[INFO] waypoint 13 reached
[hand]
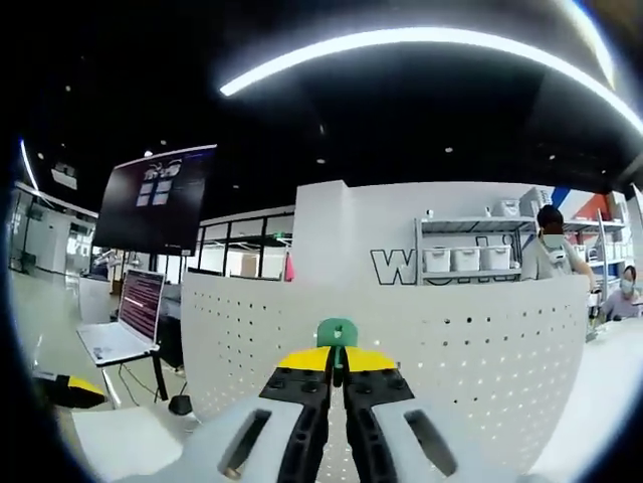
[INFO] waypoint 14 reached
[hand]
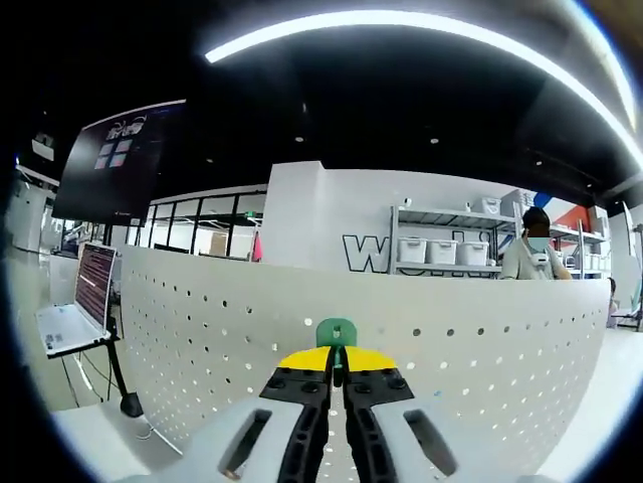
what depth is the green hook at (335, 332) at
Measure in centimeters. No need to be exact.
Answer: 12 centimeters
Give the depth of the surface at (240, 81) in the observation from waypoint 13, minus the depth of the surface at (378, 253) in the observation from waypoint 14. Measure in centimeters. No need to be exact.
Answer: -140 centimeters
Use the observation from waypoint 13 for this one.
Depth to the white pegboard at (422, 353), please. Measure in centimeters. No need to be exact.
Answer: 20 centimeters
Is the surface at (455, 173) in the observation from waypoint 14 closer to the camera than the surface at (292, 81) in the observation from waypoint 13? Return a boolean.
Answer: False
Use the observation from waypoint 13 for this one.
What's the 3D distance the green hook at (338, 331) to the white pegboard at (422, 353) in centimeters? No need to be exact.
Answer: 13 centimeters
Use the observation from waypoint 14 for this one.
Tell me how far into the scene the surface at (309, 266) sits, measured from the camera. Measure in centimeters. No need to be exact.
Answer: 254 centimeters
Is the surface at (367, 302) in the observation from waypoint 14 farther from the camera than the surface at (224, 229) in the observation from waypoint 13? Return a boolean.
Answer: False
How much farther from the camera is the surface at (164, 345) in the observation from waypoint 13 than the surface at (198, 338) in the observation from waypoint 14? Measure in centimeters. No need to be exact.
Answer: 149 centimeters
